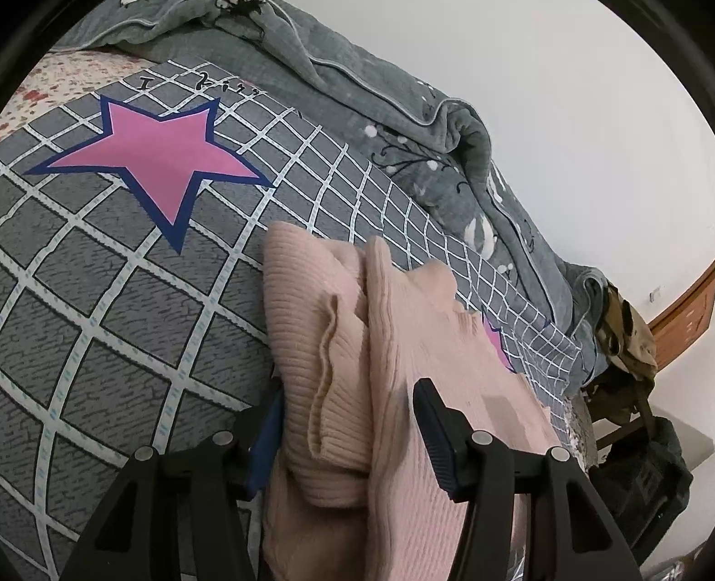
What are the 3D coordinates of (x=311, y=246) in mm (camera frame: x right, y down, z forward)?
(-24, -23, 143)

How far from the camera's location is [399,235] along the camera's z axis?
1.114 feet

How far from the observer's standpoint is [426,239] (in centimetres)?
39.9

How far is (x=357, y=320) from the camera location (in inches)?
5.20

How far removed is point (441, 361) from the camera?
0.17m

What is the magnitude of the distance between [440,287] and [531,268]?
0.39m

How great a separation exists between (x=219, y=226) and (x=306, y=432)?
0.12m

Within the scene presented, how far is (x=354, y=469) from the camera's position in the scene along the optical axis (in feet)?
0.29

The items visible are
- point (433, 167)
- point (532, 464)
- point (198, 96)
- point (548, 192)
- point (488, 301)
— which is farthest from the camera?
point (548, 192)

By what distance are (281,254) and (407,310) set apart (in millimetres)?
87

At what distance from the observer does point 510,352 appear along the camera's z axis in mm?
423

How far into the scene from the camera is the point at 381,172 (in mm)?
368

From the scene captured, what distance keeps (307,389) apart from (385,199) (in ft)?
0.99

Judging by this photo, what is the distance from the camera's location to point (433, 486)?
92mm

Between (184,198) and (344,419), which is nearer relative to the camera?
(344,419)

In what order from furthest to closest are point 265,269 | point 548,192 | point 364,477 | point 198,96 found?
point 548,192 → point 198,96 → point 265,269 → point 364,477

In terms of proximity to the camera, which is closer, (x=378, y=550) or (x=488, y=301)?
(x=378, y=550)

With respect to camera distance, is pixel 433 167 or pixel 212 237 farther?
pixel 433 167

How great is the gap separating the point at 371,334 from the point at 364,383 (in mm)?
27

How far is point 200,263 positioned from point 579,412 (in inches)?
44.12

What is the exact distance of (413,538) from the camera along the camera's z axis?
72mm

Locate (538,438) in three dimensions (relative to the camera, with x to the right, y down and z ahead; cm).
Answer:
(20.6, 16.1, 23.4)

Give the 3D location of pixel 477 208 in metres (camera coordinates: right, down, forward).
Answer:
(0.210, -0.147, 0.448)
